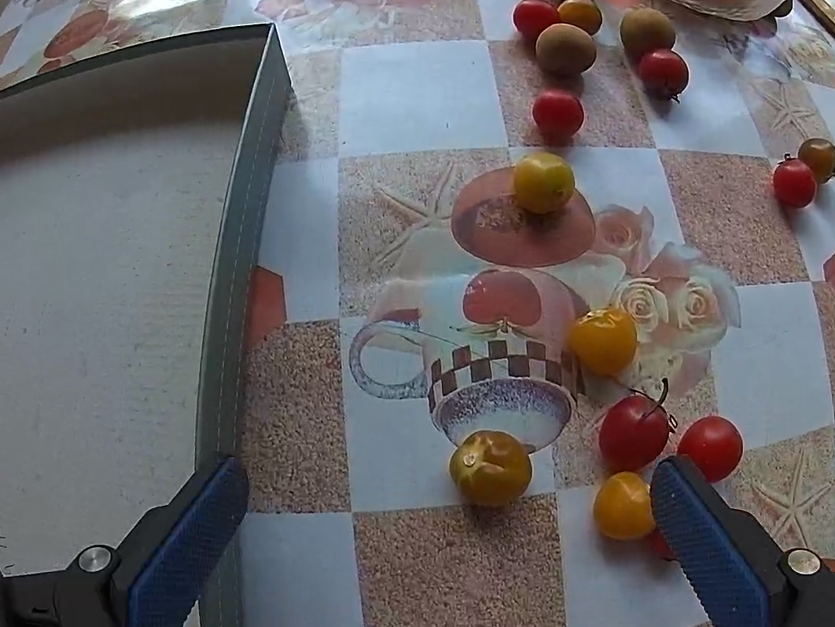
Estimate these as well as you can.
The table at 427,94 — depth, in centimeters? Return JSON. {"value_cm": 18.6}
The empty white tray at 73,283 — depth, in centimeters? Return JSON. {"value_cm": 15.4}
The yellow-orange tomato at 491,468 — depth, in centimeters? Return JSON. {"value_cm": 13.1}
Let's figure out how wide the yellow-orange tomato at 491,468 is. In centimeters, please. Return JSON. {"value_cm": 2.2}
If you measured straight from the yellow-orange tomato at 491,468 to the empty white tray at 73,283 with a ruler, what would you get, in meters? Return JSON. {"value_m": 0.175}
